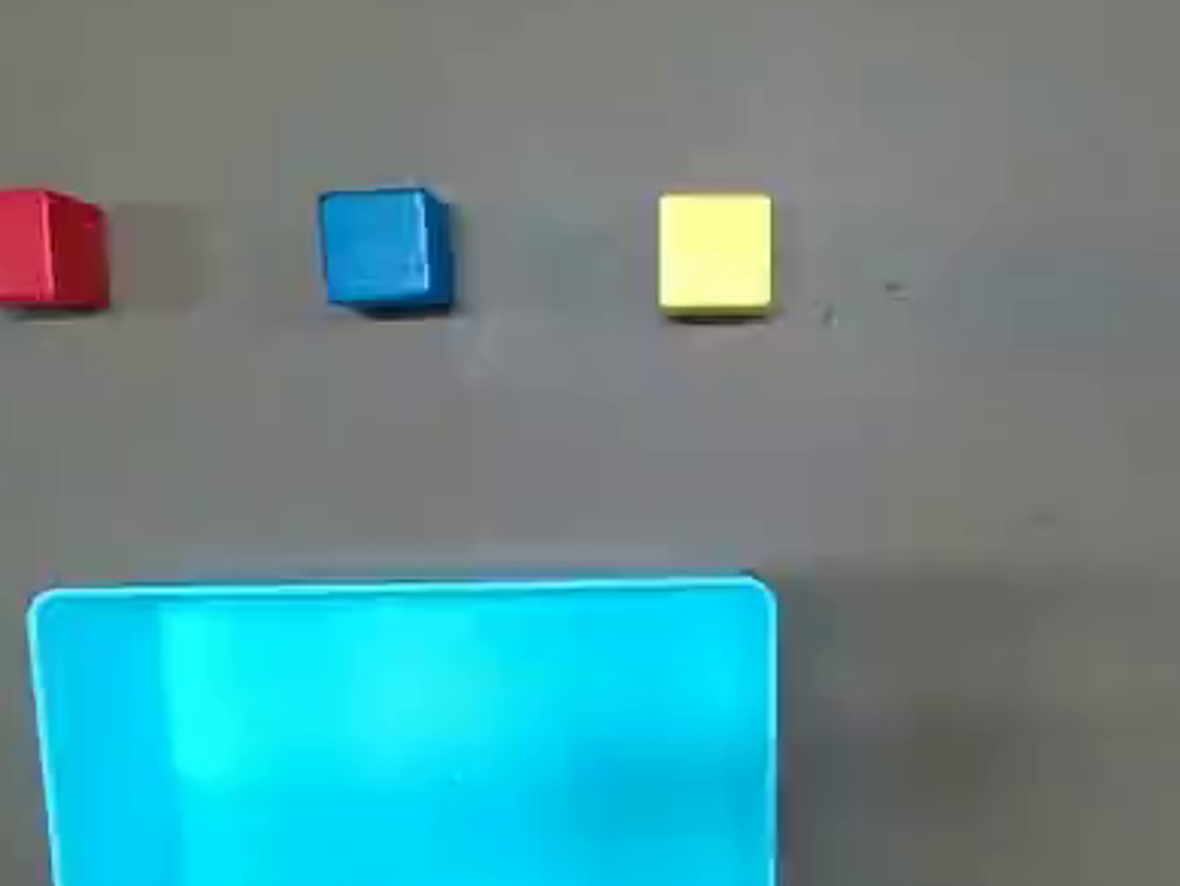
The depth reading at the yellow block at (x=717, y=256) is 52 cm.
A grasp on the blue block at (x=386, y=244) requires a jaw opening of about 6 cm.
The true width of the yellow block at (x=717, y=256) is 5 cm.
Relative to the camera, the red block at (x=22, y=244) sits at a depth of 53 cm.
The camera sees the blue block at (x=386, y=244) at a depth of 52 cm.
